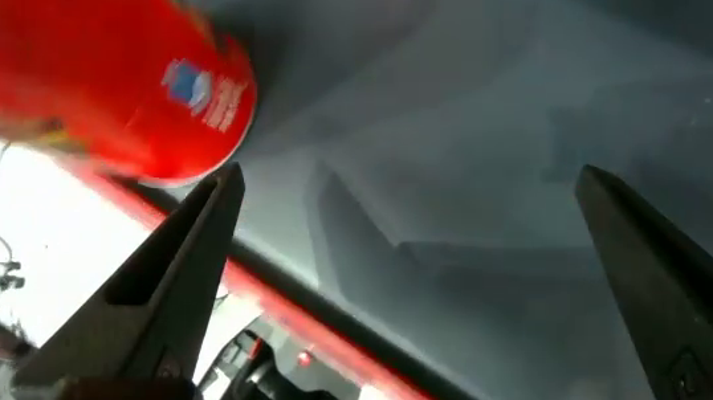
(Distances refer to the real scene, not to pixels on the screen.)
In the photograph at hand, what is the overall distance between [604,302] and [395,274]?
65 millimetres

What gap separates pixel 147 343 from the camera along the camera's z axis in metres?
0.07

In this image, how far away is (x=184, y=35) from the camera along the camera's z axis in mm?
123

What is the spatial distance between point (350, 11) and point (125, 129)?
3.60 inches

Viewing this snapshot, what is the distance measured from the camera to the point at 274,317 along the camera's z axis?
0.16 metres

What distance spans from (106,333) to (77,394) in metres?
0.01

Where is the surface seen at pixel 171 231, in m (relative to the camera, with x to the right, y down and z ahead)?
(-0.040, 0.007, 0.096)

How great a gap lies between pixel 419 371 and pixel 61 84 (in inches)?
4.90

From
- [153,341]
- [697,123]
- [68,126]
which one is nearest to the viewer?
[153,341]

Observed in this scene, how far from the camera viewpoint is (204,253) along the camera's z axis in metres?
0.10

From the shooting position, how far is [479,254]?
0.462 feet

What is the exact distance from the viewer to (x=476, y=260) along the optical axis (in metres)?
0.14

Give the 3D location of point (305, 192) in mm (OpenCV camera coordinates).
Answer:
(-18, -3, 158)

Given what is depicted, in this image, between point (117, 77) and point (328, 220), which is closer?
point (117, 77)

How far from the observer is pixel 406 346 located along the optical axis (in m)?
0.14

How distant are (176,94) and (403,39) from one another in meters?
0.08

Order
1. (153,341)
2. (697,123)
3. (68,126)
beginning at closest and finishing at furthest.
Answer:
(153,341), (68,126), (697,123)

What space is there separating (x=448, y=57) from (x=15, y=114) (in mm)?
123

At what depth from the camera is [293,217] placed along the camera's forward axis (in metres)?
0.16

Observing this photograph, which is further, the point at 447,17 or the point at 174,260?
the point at 447,17

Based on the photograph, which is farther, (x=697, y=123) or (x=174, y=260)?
(x=697, y=123)

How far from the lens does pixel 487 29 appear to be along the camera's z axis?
0.15 m

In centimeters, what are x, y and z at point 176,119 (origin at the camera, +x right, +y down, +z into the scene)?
(-5.2, -2.3, 13.0)
